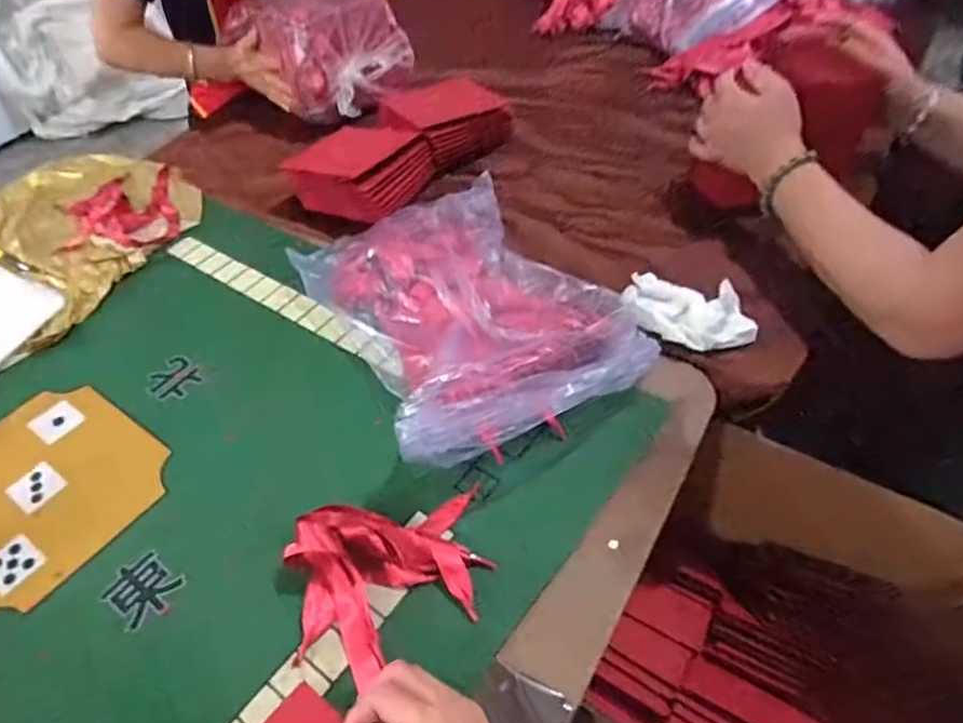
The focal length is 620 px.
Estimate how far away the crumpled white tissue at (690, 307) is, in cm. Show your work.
Endpoints: (631, 312), (756, 323)
True span ≈ 12.8 cm
Apparent span = sqrt((756 - 631)^2 + (323 - 312)^2) = 125 px
Distance from the camera = focal length * true span / apparent span = 620 * 12.8 / 125 = 63.5 cm
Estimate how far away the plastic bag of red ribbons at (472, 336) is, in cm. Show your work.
Endpoints: (401, 458), (655, 340)
True span ≈ 29.1 cm
Apparent span = sqrt((655 - 401)^2 + (458 - 340)^2) = 280 px
Distance from the camera = focal length * true span / apparent span = 620 * 29.1 / 280 = 64.4 cm
